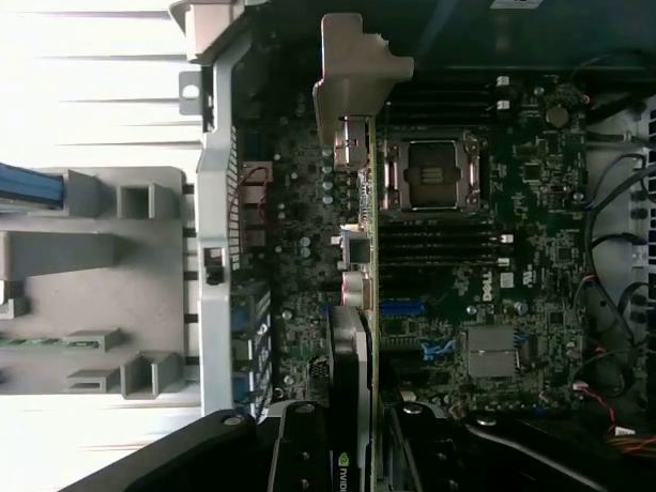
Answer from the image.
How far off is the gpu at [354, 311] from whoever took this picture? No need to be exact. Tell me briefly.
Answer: Roughly 15cm from the viewpoint.
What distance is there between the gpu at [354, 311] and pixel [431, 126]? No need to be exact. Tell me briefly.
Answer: Around 27cm.
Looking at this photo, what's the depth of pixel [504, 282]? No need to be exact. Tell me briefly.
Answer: Approximately 38cm.
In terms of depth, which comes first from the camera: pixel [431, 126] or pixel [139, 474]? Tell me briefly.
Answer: Closer: pixel [139, 474]
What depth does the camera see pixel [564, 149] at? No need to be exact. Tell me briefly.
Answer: About 37cm from the camera.
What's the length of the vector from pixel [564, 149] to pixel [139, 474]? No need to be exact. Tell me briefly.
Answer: My estimate is 41cm.
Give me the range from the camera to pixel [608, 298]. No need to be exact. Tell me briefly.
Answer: I'd say 36cm.
